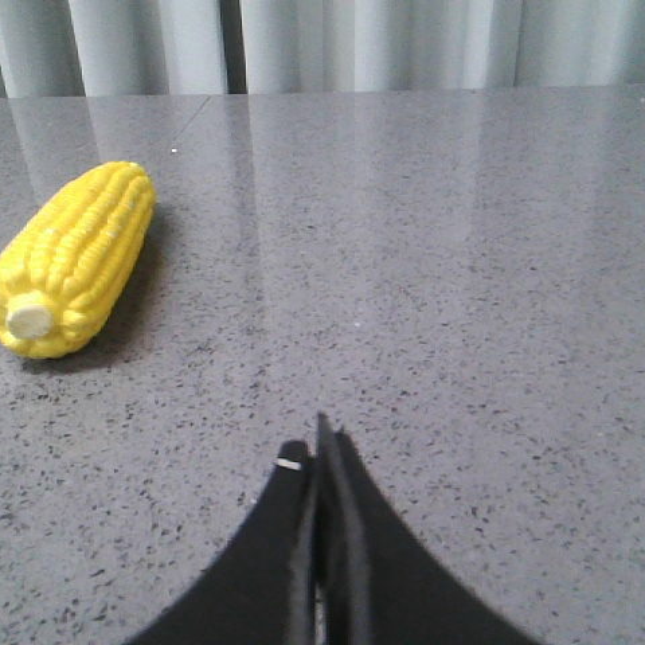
Give me the range from the camera to the corn. (in centimetres) Approx. 25.7 centimetres.
How far must the arm move sideways so the gripper is aligned with the corn? (in centimetres) 9.7 centimetres to the left.
